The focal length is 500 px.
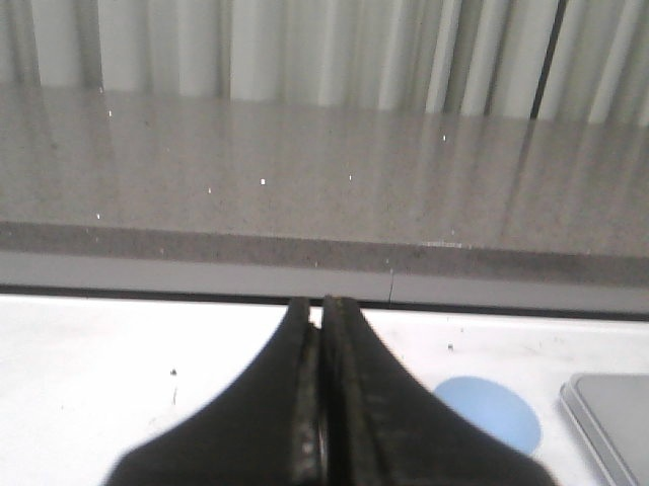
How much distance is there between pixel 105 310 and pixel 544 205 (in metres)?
0.56

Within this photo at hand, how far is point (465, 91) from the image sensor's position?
113.2 cm

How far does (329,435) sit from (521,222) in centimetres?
57.1

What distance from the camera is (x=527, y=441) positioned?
34.3cm

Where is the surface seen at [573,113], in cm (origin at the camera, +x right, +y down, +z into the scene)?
(57.4, -24.7, 116.1)

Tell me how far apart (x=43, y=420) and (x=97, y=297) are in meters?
0.18

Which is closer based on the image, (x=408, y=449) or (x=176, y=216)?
(x=408, y=449)

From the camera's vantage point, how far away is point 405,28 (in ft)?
3.48

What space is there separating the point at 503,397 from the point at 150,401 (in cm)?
29.6

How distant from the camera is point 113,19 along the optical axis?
3.471 ft

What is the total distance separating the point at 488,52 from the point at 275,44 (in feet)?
1.54

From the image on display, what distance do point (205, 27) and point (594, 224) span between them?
86.2cm

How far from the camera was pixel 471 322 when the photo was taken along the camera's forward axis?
0.58 m

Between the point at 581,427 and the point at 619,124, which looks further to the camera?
the point at 619,124

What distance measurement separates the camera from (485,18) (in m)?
1.05

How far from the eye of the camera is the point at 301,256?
0.55m

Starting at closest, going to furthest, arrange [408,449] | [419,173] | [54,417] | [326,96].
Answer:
[408,449]
[54,417]
[419,173]
[326,96]

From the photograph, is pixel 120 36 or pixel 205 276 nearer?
pixel 205 276

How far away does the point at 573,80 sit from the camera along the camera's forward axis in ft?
3.69

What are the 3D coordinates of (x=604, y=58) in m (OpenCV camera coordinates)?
(0.609, -0.354, 1.092)

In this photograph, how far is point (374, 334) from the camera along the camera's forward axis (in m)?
0.10

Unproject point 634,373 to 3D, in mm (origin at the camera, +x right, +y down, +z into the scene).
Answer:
(319, 158, 517)

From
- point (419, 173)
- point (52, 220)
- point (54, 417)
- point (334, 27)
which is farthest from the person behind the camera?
point (334, 27)
